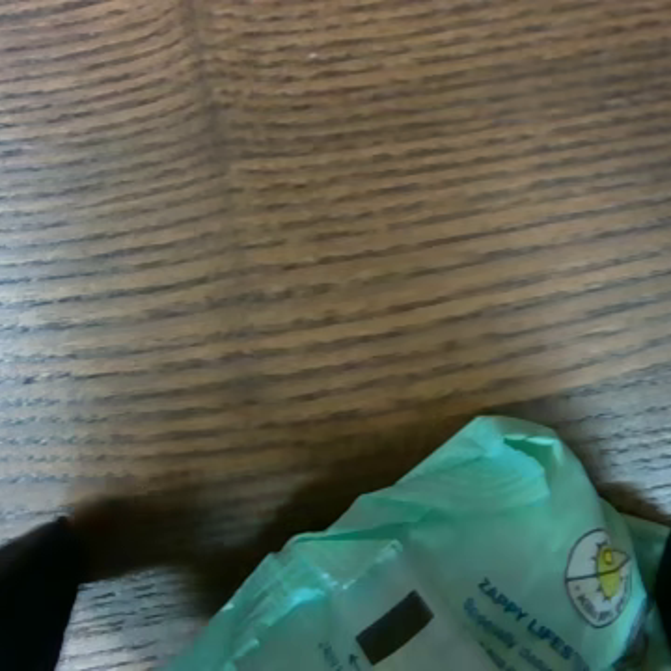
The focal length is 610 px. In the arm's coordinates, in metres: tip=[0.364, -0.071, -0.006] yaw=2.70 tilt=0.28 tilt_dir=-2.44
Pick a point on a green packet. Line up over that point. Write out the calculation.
Green packet: at (478, 571)
Going straight down, the gripper lands at: (366, 555)
Offset right in the picture ~ 0.015 m
Offset up in the picture ~ 0.003 m
Picture right, in the arm's axes = (cos(yaw), sin(yaw)) = (cos(2.70), sin(2.70)) = (-0.904, 0.427)
Picture up, in the arm's axes = (-sin(yaw), cos(yaw)) = (-0.427, -0.904)
Move = offset right * picture right + offset up * picture up = 0.015 * (-0.904, 0.427) + 0.003 * (-0.427, -0.904) = (-0.015, 0.004) m
Target = tip + move = (0.364, -0.071) + (-0.015, 0.004) = (0.349, -0.067) m
Distance to move = sqrt((-0.015)**2 + 0.004**2) = 0.016 m
Lined up before moving (within 0.02 m)? 0.016 < 0.02, so yes
